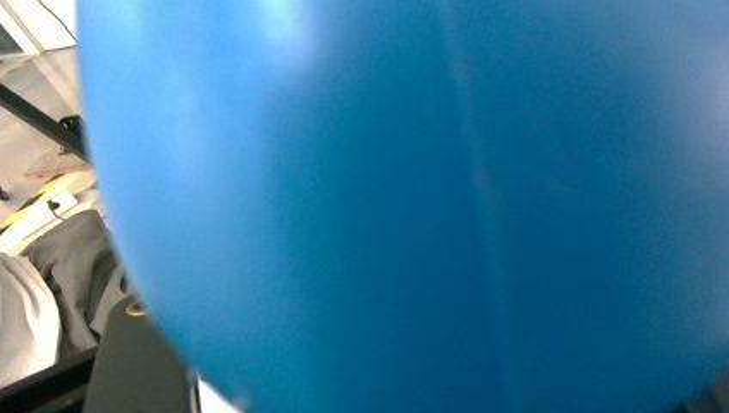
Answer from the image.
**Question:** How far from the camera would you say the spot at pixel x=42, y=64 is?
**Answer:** approximately 217.7 centimetres

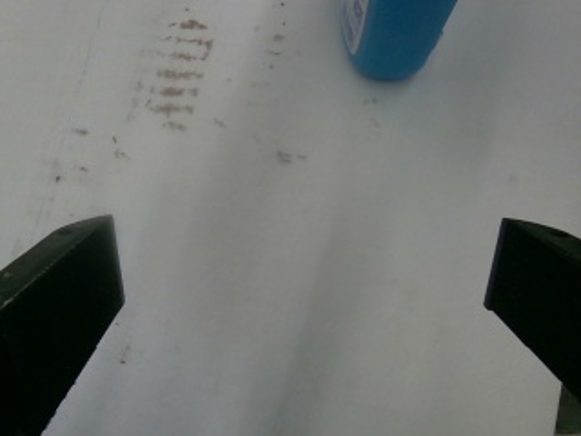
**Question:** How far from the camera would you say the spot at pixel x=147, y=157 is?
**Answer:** approximately 22.6 centimetres

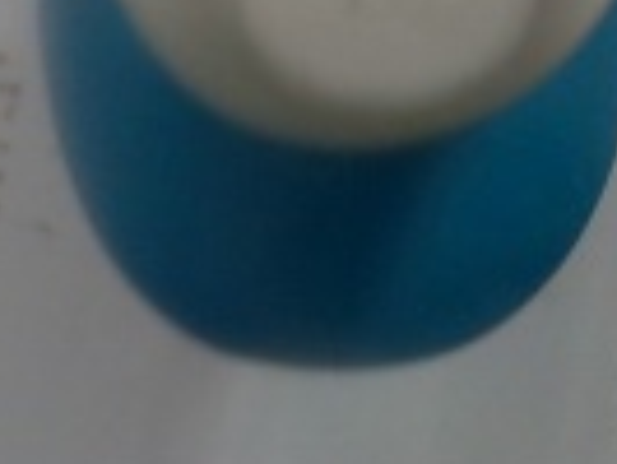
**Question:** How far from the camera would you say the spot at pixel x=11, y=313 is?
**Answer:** approximately 33.1 centimetres

